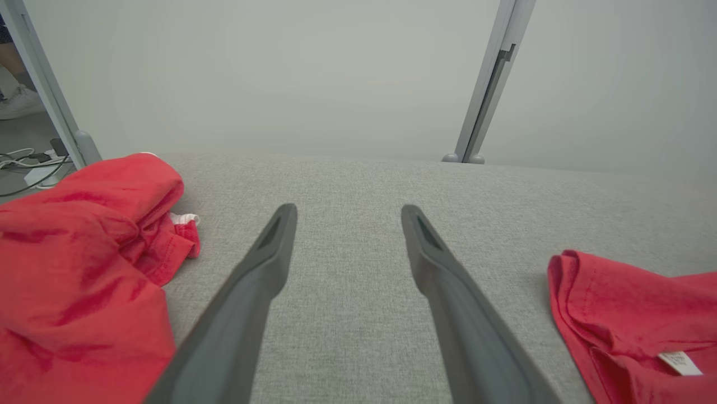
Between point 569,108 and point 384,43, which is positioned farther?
point 569,108

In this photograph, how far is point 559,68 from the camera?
590 millimetres

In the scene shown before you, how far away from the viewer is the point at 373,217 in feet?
0.93

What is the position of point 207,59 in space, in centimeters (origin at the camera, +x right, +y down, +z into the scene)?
(-32.7, -29.6, 59.5)

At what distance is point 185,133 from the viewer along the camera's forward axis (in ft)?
2.29

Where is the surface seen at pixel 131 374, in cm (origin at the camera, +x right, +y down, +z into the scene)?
(-12.1, 9.7, 14.1)

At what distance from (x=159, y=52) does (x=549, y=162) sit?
978 mm

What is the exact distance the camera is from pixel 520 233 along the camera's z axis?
10.77 inches

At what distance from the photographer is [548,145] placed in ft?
2.28

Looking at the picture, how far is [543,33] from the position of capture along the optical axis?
0.55 meters

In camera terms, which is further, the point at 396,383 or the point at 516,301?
the point at 516,301

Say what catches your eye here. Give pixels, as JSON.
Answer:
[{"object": "label", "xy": [679, 363]}]

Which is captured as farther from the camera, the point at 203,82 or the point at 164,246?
the point at 203,82

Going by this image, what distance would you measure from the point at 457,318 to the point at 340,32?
61.7 centimetres

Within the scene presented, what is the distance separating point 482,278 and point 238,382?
21.2cm

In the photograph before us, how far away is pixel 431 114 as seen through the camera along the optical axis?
2.146 ft

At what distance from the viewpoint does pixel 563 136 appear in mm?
679

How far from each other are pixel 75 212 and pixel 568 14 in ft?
2.60
